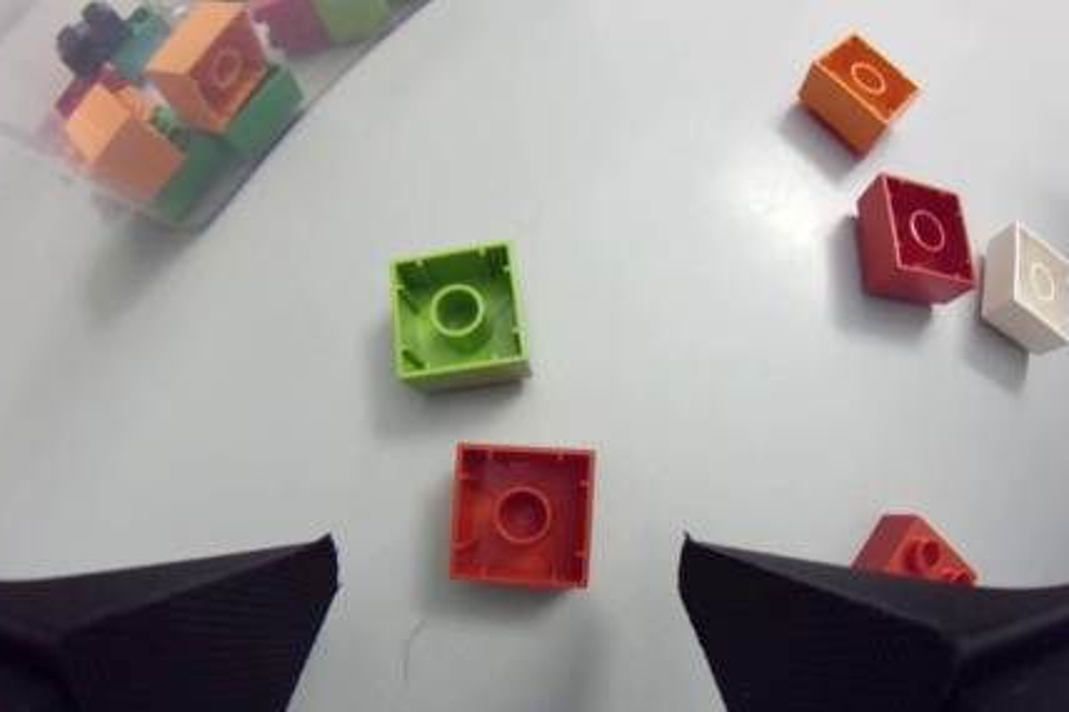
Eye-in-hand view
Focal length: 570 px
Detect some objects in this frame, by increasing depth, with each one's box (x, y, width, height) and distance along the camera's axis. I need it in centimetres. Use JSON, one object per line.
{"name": "green toy block", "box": [107, 5, 63, 77], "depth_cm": 9.9}
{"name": "red toy block", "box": [852, 515, 125, 70], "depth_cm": 11.9}
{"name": "orange toy block", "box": [62, 85, 120, 115], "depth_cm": 12.1}
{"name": "orange toy block", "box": [145, 2, 122, 130], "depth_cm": 12.4}
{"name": "red toy block", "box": [857, 175, 117, 127], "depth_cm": 12.7}
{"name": "red toy block", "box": [450, 445, 144, 142], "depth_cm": 13.5}
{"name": "orange toy block", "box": [799, 35, 120, 120], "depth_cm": 13.8}
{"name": "green toy block", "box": [390, 242, 140, 148], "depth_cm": 14.6}
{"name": "green toy block", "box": [150, 107, 90, 115], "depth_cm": 15.2}
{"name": "green toy block", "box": [222, 65, 80, 95], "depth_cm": 15.9}

